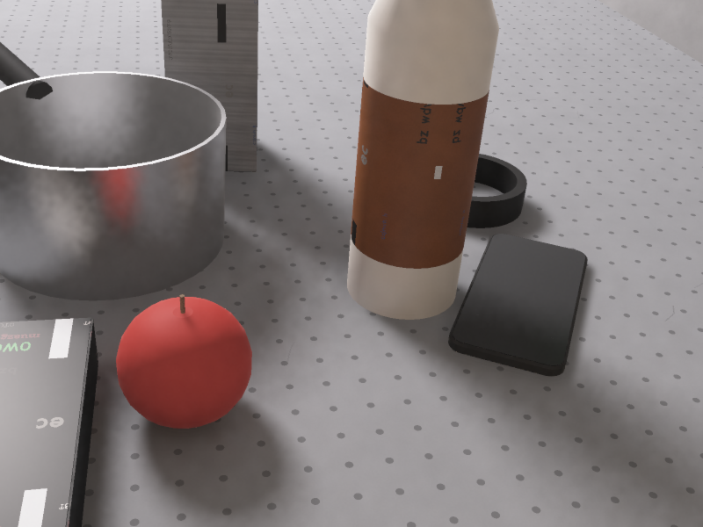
Q1. Which is more close to camera, pixel 16,289 or pixel 104,100?
A1. pixel 16,289

Q2. Along the optical axis, what's the offset from pixel 175,75 to pixel 281,92, in meters?
A2. 0.215

Q3. checking depth order, pixel 374,283 or pixel 181,304 nearer the camera?
A3. pixel 181,304

Q4. Identify the one closer to the camera: pixel 205,421 or the phone near 521,305.
A4. pixel 205,421

Q5. quick q: the pot near 112,207 under 0.9 m from the cam? Answer yes or no.
A5. Yes

Q6. What's the spatial distance between the phone near 521,305 and the pot near 112,207, in meters?
A6. 0.272

